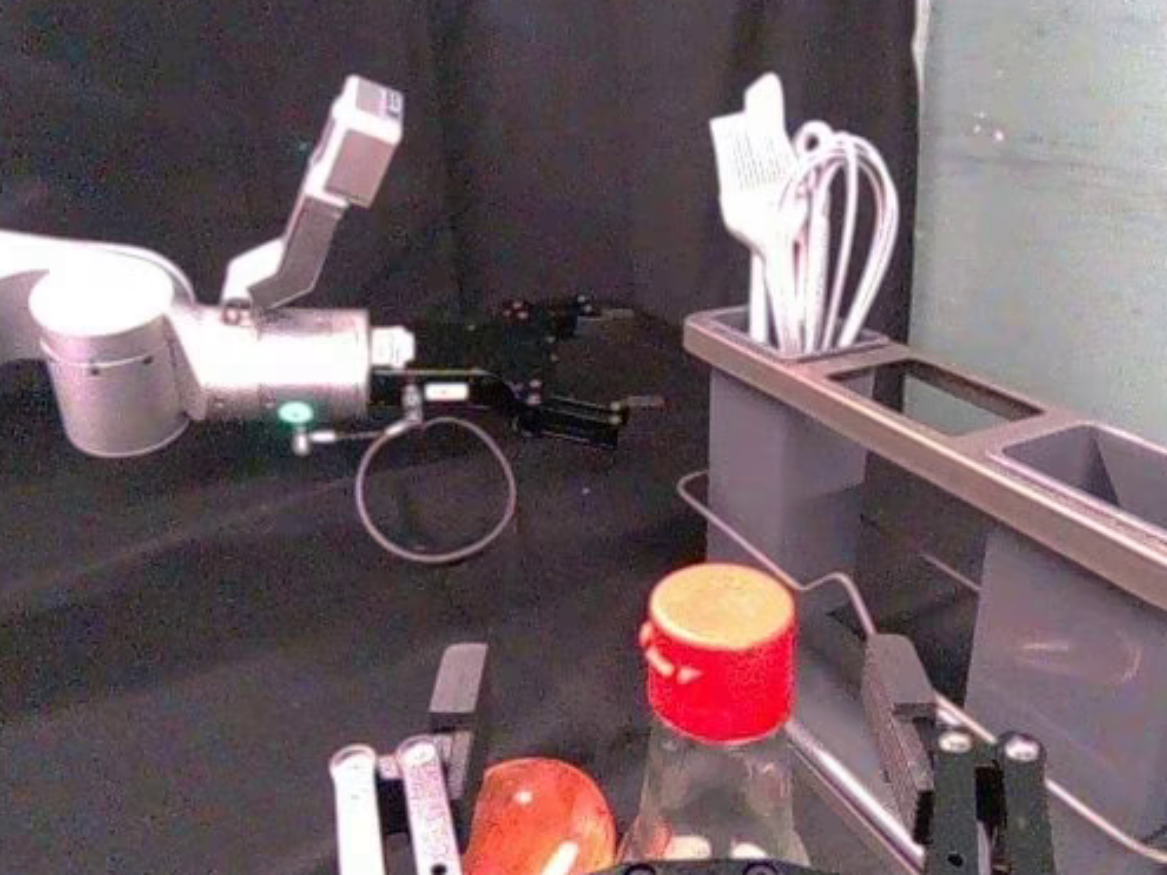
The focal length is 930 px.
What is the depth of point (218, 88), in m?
0.79
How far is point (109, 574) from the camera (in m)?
0.51
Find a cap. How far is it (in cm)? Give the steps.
Location: (717, 633)
Endpoints: (717, 564), (717, 739)
Span in pixels = 739 - 564 = 175 px
Physical span ≈ 3.4 cm
Distance = focal length * physical span / span in pixels = 930 * 3.4 / 175 = 18.1 cm
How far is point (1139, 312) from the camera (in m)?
0.81
